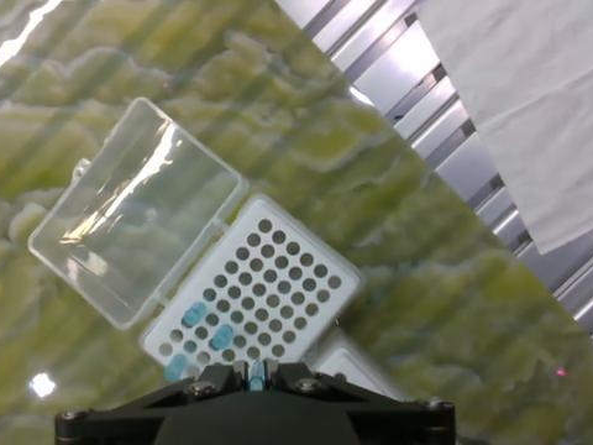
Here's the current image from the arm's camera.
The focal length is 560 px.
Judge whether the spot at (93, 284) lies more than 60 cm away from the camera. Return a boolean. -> False
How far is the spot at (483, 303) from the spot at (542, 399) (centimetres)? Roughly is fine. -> 8 cm
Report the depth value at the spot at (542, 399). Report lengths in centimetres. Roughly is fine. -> 39 cm
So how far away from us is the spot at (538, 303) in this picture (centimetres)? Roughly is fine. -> 38 cm
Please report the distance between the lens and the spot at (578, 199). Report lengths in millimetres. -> 380 mm
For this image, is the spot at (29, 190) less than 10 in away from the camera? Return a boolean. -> False
